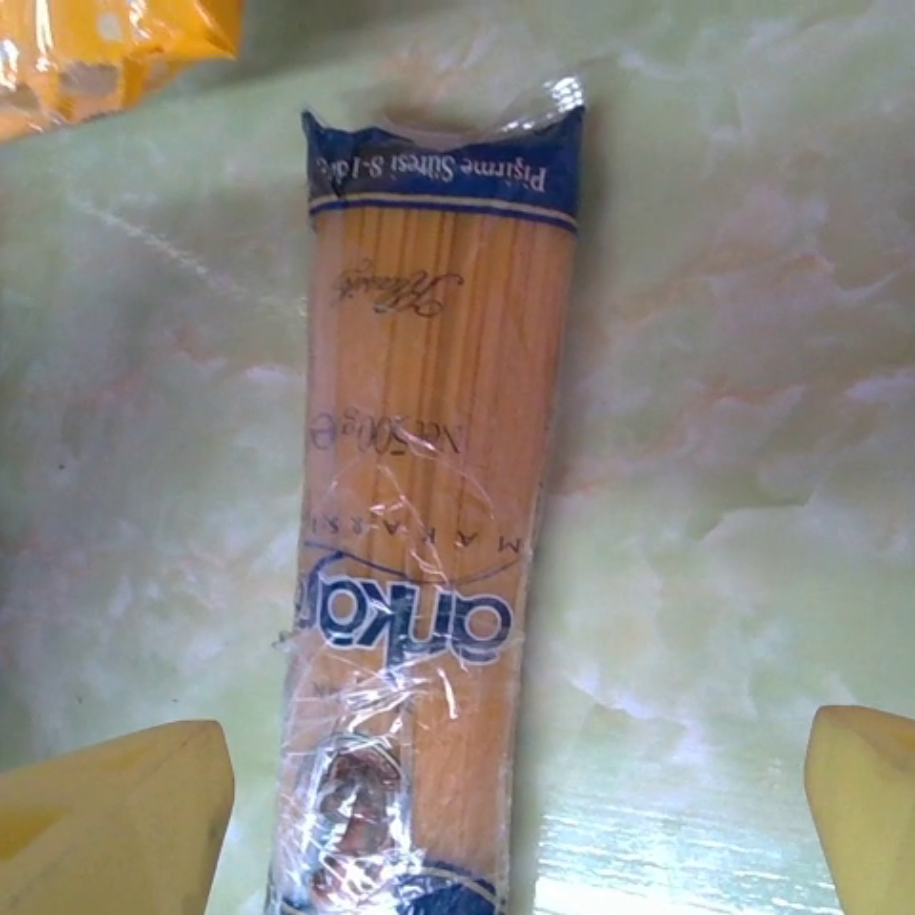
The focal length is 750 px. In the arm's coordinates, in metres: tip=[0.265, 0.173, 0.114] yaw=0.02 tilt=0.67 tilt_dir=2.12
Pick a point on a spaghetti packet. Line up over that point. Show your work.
Spaghetti packet: pixel (447, 237)
Where the gripper would land: (667, 649)
Gap right in the image ≈ -0.043 m
Gap up in the image ≈ 0.103 m
Image right, in the arm's axes = (cos(yaw), sin(yaw)) = (cos(0.02), sin(0.02)) = (1.000, 0.020)
Image up, in the arm's axes = (-sin(yaw), cos(yaw)) = (-0.020, 1.000)
Move = gap right × image right + gap up × image up = -0.043 × (1.000, 0.020) + 0.103 × (-0.020, 1.000) = (-0.045, 0.102) m
Goal = tip + move = (0.265, 0.173) + (-0.045, 0.102) = (0.220, 0.275) m
Distance to move = √((-0.045)² + 0.102²) = 0.111 m
Lined up already (within 0.02 m)? 0.111 ≥ 0.02, so no
